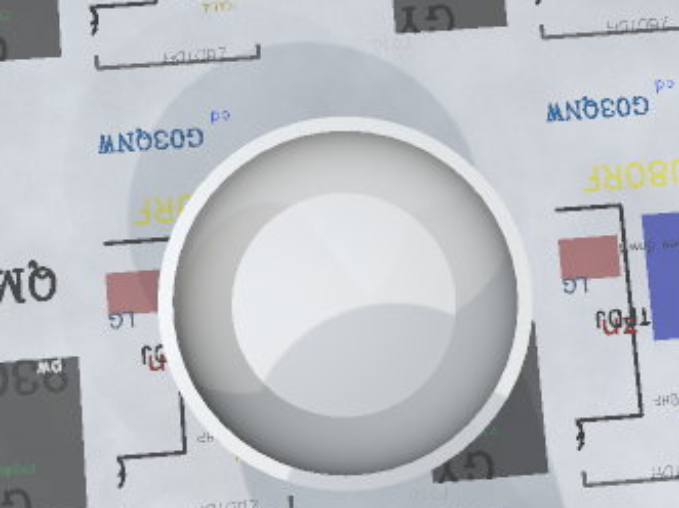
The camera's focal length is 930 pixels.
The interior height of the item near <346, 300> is 2.8 cm.
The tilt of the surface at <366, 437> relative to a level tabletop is 48°.
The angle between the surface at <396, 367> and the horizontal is 0°.
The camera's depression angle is 85°.
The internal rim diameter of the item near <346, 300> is 10.5 cm.
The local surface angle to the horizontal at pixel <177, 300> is 75°.
